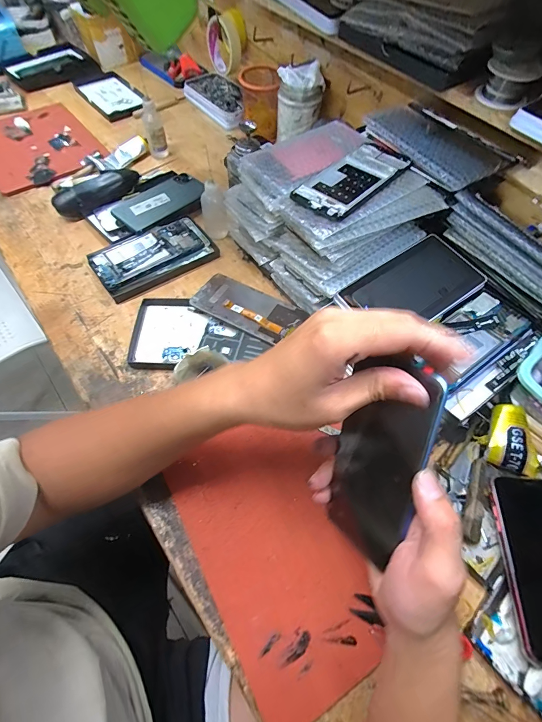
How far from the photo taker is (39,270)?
49.6 centimetres

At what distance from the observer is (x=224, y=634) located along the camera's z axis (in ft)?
0.97

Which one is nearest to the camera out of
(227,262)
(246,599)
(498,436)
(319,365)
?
(319,365)

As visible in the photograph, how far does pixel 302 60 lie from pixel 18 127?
1.832 ft

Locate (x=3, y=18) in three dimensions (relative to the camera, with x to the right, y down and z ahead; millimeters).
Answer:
(-591, -755, 747)

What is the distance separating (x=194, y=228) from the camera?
54.7 centimetres

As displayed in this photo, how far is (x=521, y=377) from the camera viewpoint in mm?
362

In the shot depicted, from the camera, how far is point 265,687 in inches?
10.97

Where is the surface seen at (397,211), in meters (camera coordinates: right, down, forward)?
(0.145, -0.173, 0.391)

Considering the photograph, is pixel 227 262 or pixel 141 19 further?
pixel 227 262

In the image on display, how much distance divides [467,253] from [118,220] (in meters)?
0.51

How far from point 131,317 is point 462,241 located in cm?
44.5

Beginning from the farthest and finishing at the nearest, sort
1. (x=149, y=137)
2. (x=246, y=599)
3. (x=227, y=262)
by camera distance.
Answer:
1. (x=149, y=137)
2. (x=227, y=262)
3. (x=246, y=599)

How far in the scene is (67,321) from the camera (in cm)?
45.3

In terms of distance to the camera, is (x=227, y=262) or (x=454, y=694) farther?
(x=227, y=262)

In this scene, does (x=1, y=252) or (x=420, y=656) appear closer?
(x=420, y=656)

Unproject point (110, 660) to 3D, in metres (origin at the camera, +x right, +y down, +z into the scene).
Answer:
(-0.167, 0.312, 0.353)

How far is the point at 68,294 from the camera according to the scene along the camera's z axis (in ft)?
1.57

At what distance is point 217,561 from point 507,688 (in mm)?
264

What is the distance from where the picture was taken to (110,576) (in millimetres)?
477

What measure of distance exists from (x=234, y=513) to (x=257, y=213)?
35.1cm

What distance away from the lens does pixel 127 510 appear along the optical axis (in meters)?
0.50

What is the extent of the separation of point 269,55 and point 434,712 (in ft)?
2.96
